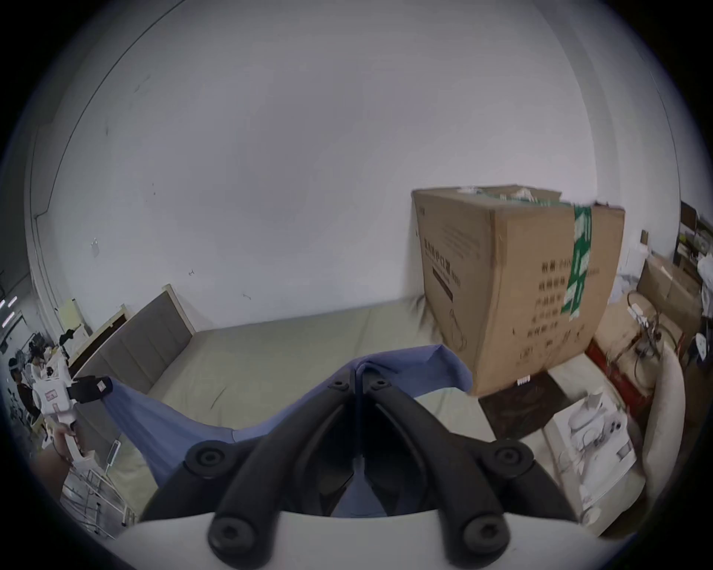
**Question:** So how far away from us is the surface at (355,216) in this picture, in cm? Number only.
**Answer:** 88.3

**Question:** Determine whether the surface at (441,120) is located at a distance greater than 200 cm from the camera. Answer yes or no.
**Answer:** no

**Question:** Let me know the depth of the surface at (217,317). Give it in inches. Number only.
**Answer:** 44.5

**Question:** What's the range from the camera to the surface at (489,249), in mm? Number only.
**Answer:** 328

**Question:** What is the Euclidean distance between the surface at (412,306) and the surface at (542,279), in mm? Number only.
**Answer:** 652

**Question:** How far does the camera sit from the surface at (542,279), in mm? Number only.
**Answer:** 324

